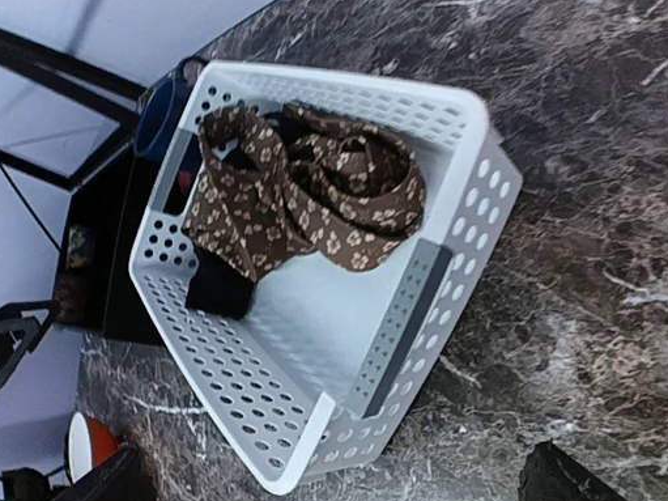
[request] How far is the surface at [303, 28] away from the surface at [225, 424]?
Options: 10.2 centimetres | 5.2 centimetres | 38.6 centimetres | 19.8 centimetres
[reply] 38.6 centimetres
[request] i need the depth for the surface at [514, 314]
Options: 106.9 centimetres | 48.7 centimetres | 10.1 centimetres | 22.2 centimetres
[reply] 22.2 centimetres
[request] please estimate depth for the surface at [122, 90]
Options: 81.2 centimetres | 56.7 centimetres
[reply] 81.2 centimetres
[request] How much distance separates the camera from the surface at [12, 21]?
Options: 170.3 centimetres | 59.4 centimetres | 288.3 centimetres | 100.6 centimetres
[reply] 59.4 centimetres
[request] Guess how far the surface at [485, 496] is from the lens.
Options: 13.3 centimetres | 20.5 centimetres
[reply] 20.5 centimetres
